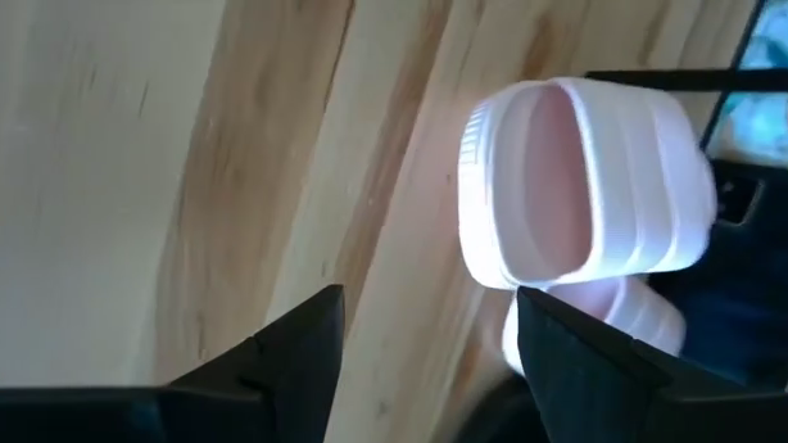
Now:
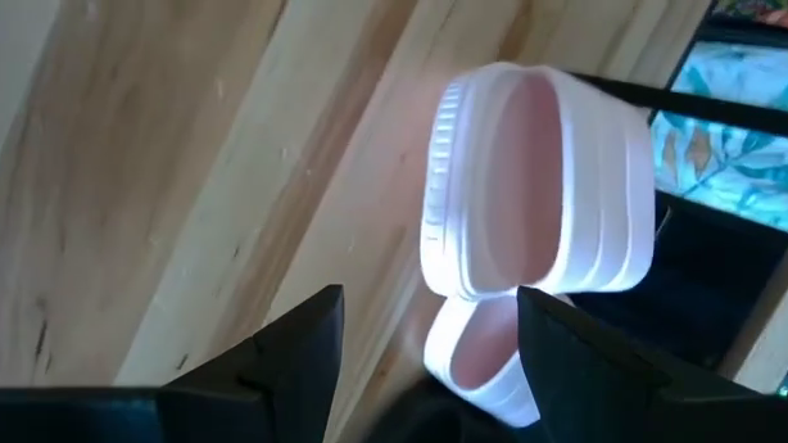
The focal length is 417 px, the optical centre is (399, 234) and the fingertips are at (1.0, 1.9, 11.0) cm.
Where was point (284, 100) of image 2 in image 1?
[342, 150]
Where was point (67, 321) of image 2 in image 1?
[216, 328]
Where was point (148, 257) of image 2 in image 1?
[262, 278]
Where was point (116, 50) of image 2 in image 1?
[227, 146]
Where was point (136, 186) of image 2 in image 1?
[248, 231]
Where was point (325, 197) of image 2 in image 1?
[387, 219]
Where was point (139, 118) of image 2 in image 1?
[244, 187]
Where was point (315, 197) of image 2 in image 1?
[378, 220]
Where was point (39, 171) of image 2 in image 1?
[190, 233]
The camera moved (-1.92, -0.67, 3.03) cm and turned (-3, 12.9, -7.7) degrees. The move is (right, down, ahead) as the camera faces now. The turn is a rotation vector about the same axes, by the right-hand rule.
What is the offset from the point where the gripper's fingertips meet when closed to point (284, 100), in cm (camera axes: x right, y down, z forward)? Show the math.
In image 1: (342, 150)
Lens distortion: small
Corrected for the turn = (342, 150) rotated by (3, -12.9, 7.7) degrees = (255, 108)
Parallax in x = 255 - 284 = -29 px
Pixels from centre = 255 - 399 = -144 px
Depth = (focal length × move right - pixels from centre × move ahead) / parallax = (417 × (-1.92) - (-144) × 3.03) / (-29) = (-800.64 - (-436.32)) / (-29) = -364.32 / (-29) = 12.6 cm
Right of the camera = (x - centre x) × depth / focal length = (284 - 399) × 12.6 / 417 = -3.5 cm
Down from the camera = (y - centre y) × depth / focal length = (100 - 234) × 12.6 / 417 = -4.0 cm
From the fingertips = (right, down, depth) - fingertips = (-3.5, -4.0, 12.6) - (1.0, 1.9, 11.0) = (-4.5, -5.9, 1.6) cm
Would closing now pinch that exact spot? no
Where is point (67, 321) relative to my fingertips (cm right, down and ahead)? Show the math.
In image 1: (216, 328)
Lens distortion: small
Corrected for the turn = (216, 328) rotated by (3, -12.9, 7.7) degrees = (80, 282)
Parallax in y = 282 - 321 = -39 px
Pixels from centre = 282 - 234 = 48 px
Depth = (focal length × move down - pixels from centre × move ahead) / parallax = (417 × (-0.67) - 48 × 3.03) / (-39) = (-279.39 - 145.44) / (-39) = -424.83 / (-39) = 10.9 cm
Right of the camera = (x - centre x) × depth / focal length = (67 - 399) × 10.9 / 417 = -8.7 cm
Down from the camera = (y - centre y) × depth / focal length = (321 - 234) × 10.9 / 417 = 2.3 cm
From the fingertips = (right, down, depth) - fingertips = (-8.7, 2.3, 10.9) - (1.0, 1.9, 11.0) = (-9.7, 0.4, -0.1) cm
Would closing now pinch that exact spot? no
